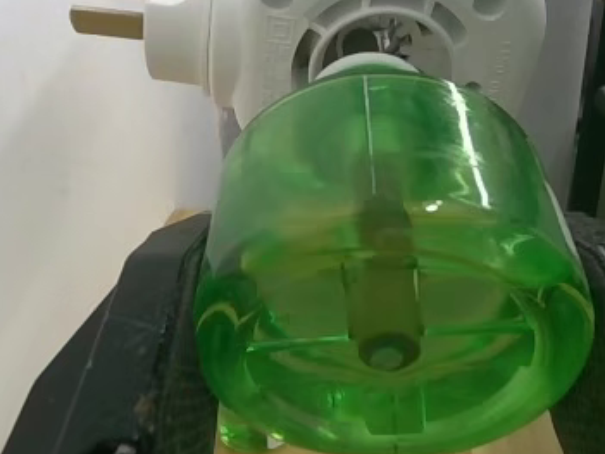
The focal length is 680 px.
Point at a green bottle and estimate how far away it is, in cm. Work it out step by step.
Location: (395, 309)
Edge pixels: (210, 233), (590, 303)
Apparent size = √((590 - 210)² + (303 - 233)²) = 386 px
True size ≈ 4.0 cm
Depth = focal length · true size / apparent size = 680 · 4.0 / 386 = 7.0 cm
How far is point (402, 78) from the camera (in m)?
0.08
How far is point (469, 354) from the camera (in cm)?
7.2
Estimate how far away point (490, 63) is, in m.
0.12
